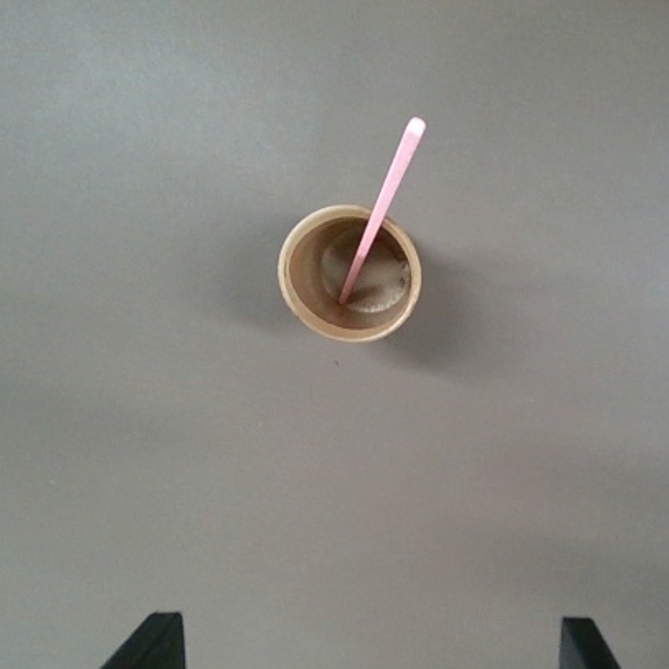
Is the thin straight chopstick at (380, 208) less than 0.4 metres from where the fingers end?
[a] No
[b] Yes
b
